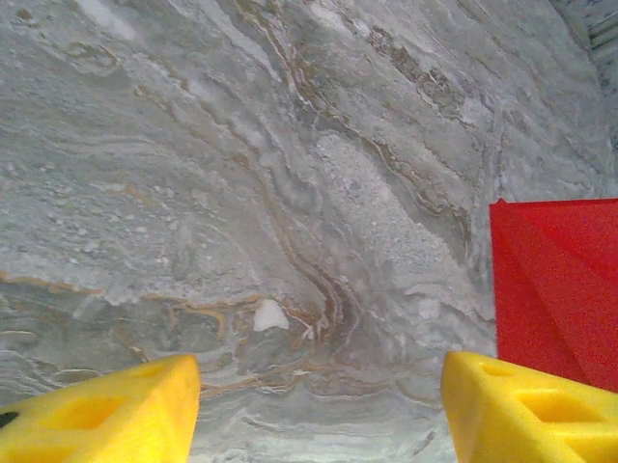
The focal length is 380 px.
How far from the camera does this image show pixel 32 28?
173 millimetres

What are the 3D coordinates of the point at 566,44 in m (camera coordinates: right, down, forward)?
(0.362, -0.268, 0.536)

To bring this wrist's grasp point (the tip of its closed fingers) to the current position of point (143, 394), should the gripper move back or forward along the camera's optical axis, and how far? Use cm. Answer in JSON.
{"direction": "back", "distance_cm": 2.3}

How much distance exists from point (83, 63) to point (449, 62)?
1.019 feet

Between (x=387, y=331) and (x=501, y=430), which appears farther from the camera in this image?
(x=387, y=331)

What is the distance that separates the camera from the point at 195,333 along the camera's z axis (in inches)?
7.46

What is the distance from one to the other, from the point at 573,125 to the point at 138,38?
532 millimetres

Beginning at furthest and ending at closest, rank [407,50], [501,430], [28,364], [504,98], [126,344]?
[504,98] > [407,50] > [126,344] > [28,364] > [501,430]

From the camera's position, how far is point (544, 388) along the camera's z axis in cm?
7.0

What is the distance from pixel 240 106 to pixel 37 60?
100mm

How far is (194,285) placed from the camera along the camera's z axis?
19.3cm

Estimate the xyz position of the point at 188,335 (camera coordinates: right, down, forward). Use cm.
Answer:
(-6.2, 5.1, 18.8)

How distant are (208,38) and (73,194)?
0.392 feet

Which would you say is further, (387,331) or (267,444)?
(387,331)

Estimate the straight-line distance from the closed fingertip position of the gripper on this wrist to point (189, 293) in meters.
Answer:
0.117

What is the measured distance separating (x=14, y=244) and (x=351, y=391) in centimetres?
19.2

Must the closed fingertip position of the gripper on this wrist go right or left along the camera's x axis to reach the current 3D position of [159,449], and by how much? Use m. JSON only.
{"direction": "left", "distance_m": 0.031}

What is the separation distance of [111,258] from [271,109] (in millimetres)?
129

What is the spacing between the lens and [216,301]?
0.198 metres

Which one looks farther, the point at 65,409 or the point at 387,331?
the point at 387,331

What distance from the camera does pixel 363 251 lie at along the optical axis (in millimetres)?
259

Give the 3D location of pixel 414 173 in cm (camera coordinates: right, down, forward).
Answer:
(8.1, -4.7, 30.4)

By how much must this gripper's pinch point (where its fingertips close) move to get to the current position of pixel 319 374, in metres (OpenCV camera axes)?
(0.002, 0.049, 0.131)

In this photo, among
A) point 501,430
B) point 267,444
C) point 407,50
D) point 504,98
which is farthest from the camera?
point 504,98

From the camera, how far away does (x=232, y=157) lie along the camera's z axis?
218 mm

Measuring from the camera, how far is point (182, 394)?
0.275ft

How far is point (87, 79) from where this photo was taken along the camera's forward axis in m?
0.182
